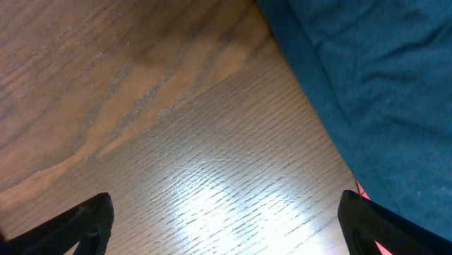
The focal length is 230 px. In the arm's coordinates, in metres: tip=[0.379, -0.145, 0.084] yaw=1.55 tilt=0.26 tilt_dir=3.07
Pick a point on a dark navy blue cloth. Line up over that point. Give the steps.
Dark navy blue cloth: at (366, 49)
Where the gripper would land: (222, 150)
Offset right in the image ≈ 0.100 m
Offset up in the image ≈ 0.078 m
Image right, in the arm's axes = (cos(yaw), sin(yaw)) = (cos(1.55), sin(1.55)) = (0.021, 1.000)
Image up, in the arm's axes = (-sin(yaw), cos(yaw)) = (-1.000, 0.021)
Move = offset right × image right + offset up × image up = 0.100 × (0.021, 1.000) + 0.078 × (-1.000, 0.021) = (-0.076, 0.102) m
New position = tip + move = (0.379, -0.145) + (-0.076, 0.102) = (0.303, -0.043) m
Distance to move = √((-0.076)² + 0.102²) = 0.127 m
Lined up before moving (within 0.02 m)? 0.127 ≥ 0.02, so no
